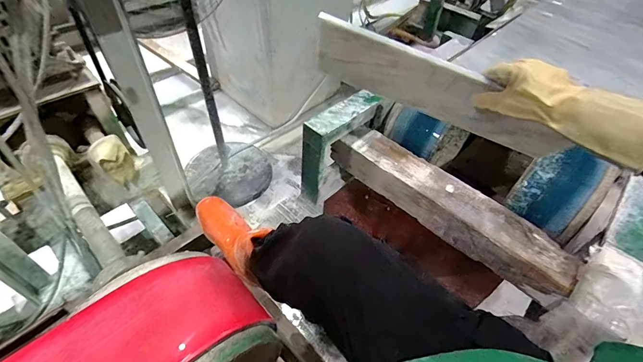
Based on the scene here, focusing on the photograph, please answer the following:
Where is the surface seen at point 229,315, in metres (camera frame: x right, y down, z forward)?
(-0.123, 0.179, 0.440)

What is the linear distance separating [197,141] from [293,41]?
84.1 cm

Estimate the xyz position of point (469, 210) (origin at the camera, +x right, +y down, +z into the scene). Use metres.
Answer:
(0.309, 0.062, 0.689)

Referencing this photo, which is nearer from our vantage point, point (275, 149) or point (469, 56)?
point (469, 56)

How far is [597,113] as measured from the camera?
1.287 feet

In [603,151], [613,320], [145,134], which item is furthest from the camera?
[145,134]

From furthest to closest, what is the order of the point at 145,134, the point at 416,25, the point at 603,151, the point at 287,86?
the point at 416,25 > the point at 287,86 > the point at 145,134 > the point at 603,151

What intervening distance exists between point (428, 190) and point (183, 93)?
5.852 feet

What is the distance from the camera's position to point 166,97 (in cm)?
204.3

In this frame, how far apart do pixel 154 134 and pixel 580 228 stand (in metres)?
0.896

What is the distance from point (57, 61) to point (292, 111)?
3.582 ft

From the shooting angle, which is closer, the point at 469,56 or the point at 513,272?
the point at 513,272

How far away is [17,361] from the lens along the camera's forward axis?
37.1 cm

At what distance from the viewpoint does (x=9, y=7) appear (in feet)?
1.987

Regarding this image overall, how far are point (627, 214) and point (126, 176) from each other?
1.052 m

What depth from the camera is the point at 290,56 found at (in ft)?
4.911

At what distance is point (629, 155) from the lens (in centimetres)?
37.9

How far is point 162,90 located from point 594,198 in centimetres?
213.7

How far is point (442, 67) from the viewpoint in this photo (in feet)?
1.576

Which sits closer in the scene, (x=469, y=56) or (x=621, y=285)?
(x=621, y=285)

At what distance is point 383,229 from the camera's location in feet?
3.619

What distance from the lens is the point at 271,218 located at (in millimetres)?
1402

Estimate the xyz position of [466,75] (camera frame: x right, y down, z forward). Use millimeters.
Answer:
(209, -152, 477)
